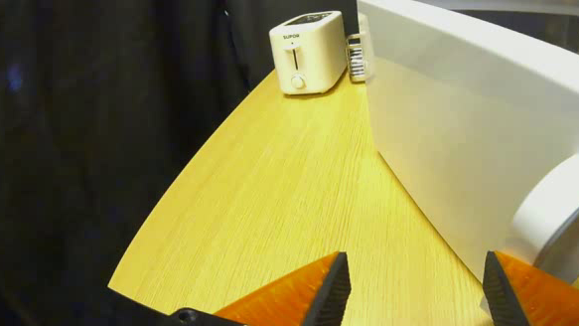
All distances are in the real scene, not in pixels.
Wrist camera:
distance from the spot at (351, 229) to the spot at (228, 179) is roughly twenty-three centimetres
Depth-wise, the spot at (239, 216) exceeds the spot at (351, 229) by seven centimetres.
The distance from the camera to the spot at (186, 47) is seventy-nine centimetres.
